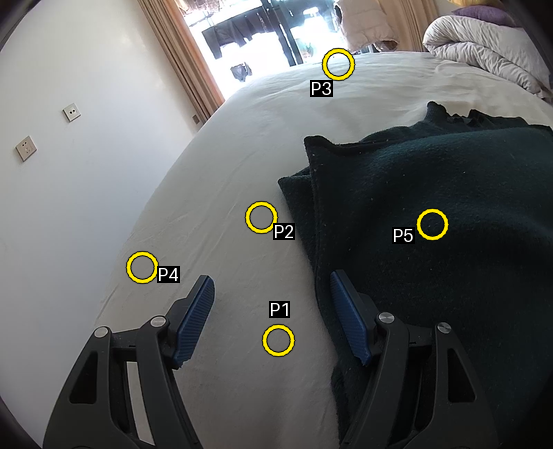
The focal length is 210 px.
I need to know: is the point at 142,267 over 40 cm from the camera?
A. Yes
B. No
B
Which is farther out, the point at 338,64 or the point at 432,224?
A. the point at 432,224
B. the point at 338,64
B
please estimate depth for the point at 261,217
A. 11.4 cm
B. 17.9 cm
B
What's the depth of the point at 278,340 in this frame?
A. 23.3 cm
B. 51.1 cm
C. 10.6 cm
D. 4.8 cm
C
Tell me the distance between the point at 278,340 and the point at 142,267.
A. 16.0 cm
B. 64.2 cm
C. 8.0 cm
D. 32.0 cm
A
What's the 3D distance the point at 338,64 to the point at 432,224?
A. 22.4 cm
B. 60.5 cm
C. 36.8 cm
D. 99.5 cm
D
